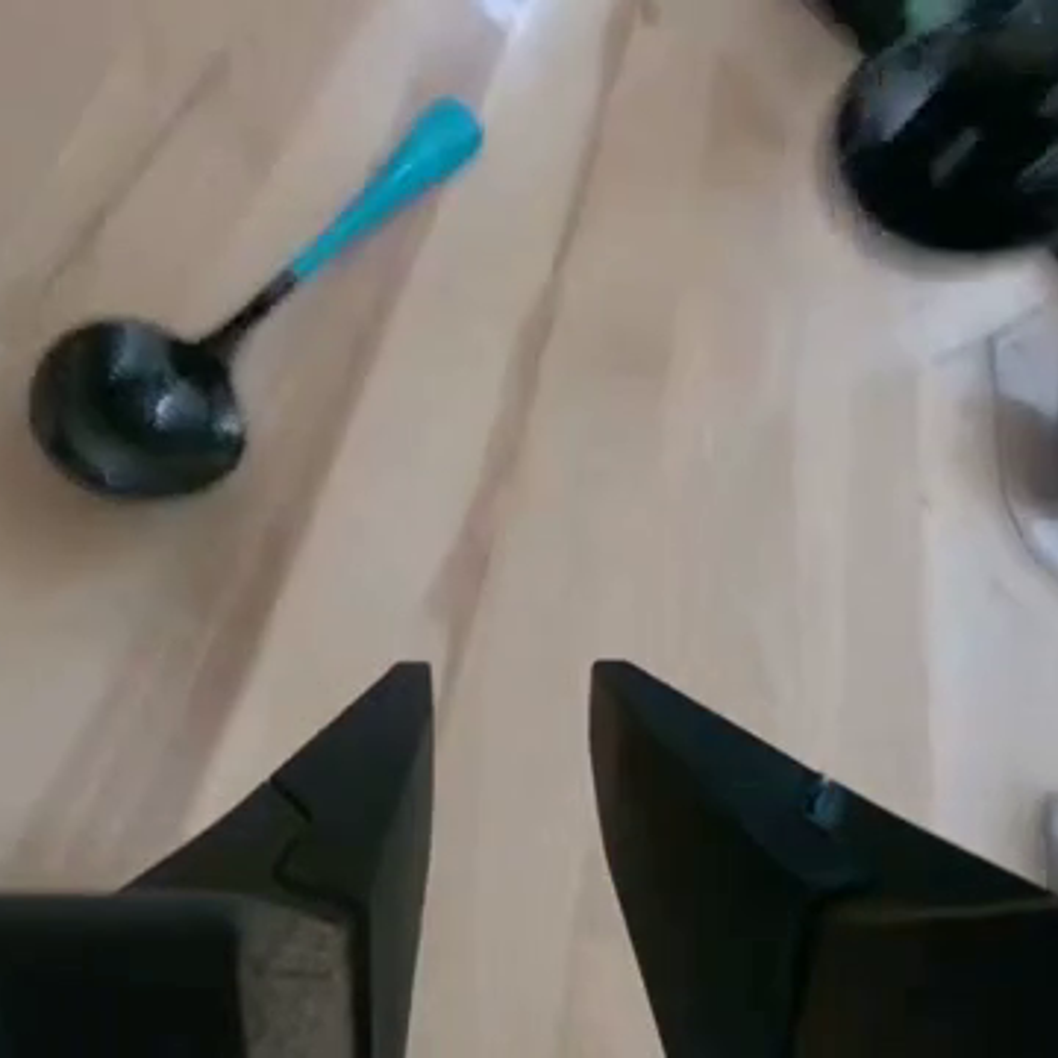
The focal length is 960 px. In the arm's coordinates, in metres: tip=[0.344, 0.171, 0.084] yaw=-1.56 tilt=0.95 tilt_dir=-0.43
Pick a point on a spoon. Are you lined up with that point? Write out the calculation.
Spoon: pixel (139, 427)
Spot straight below the gripper: (224, 819)
Error right in the picture ≈ -0.032 m
Error up in the picture ≈ 0.061 m
Picture right, in the arm's axes = (cos(yaw), sin(yaw)) = (cos(-1.56), sin(-1.56)) = (0.011, -1.000)
Picture up, in the arm's axes = (-sin(yaw), cos(yaw)) = (1.000, 0.011)
Move = error right * picture right + error up * picture up = -0.032 * (0.011, -1.000) + 0.061 * (1.000, 0.011) = (0.061, 0.033) m
Goal = tip + move = (0.344, 0.171) + (0.061, 0.033) = (0.405, 0.204) m
Distance to move = sqrt(0.061^2 + 0.033^2) = 0.069 m
Lined up (within 0.02 m)? 0.069 >= 0.02, so no
